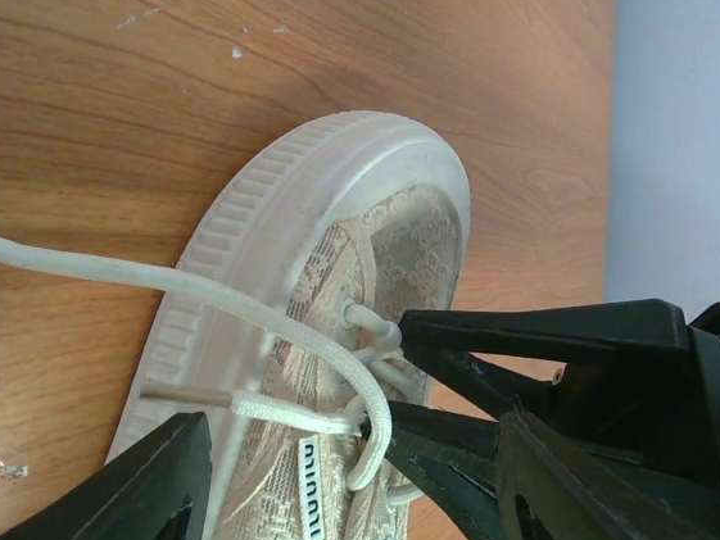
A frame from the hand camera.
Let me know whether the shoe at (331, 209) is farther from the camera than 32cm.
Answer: no
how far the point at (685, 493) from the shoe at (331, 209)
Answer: about 10.7cm
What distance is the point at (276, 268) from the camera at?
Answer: about 13.9cm
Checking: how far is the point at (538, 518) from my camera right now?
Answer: about 8.4cm
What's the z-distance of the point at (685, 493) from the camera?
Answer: about 10.7cm
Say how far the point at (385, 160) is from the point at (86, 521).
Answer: about 12.3cm
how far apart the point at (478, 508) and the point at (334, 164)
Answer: about 10.4cm
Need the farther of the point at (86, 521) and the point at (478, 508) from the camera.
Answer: the point at (478, 508)
